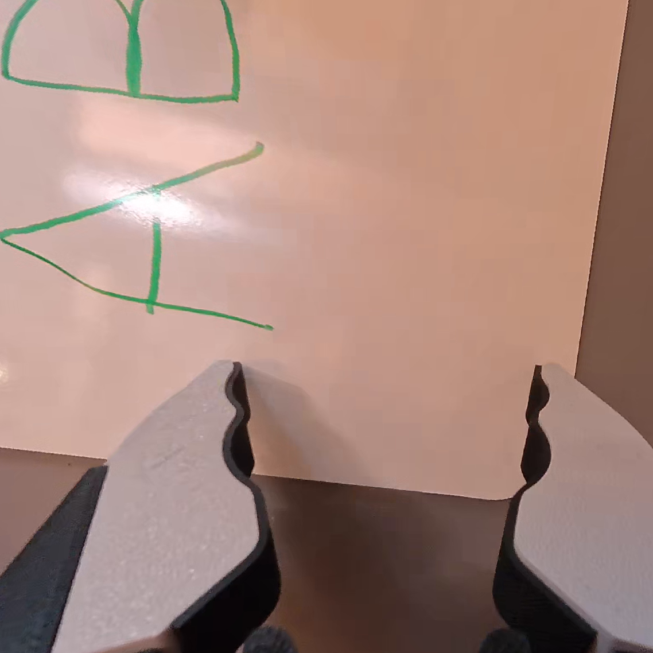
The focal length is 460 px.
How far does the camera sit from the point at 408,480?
0.14 m

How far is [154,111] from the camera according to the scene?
15.9 cm

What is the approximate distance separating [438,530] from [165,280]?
0.382 feet

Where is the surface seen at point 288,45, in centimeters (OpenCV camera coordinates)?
(-0.9, -8.1, 15.5)

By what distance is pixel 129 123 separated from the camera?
159 mm

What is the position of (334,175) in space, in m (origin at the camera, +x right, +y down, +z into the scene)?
(0.004, -0.044, 0.150)

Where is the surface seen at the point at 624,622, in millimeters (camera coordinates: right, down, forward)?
(40, 40, 52)

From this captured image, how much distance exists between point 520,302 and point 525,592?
0.10 m

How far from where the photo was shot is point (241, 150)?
0.507 ft

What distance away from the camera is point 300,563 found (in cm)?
14.3

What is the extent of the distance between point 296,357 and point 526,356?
2.85 inches

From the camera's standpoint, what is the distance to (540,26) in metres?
0.14

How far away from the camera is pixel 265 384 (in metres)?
0.15

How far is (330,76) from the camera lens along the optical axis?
0.15 m

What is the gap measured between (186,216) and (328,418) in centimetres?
7.5

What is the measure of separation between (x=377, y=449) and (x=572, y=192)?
10.0 cm

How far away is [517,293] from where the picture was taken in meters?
0.14
